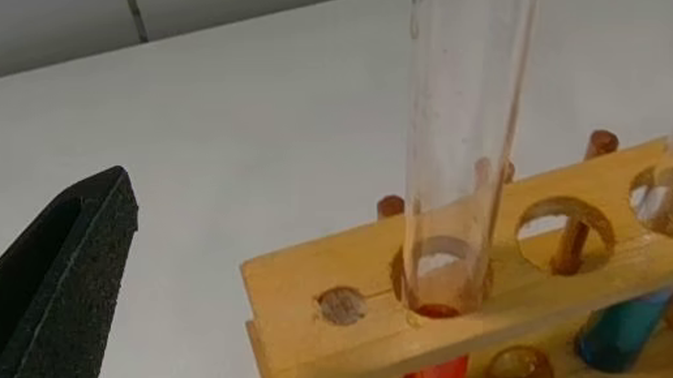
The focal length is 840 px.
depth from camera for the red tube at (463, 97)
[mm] 125 mm or so.
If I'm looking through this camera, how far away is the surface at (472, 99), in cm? 12.5 cm from the camera.
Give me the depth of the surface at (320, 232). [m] The camera is 0.303 m from the surface at (320, 232).
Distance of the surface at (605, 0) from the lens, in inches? Maybe 14.6 in.
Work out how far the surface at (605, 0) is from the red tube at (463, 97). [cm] About 27.6 cm, straight-line.
